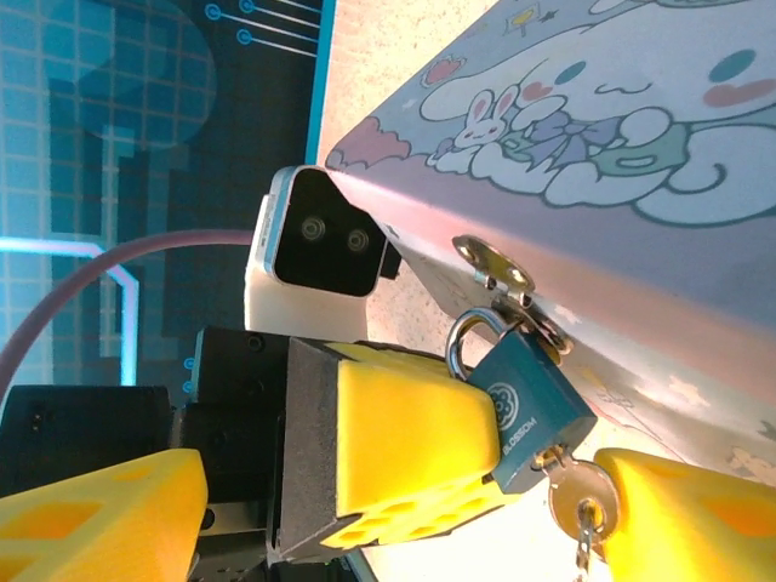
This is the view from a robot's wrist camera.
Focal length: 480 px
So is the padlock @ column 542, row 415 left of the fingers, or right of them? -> Right, no doubt.
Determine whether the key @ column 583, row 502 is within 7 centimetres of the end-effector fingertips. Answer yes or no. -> yes
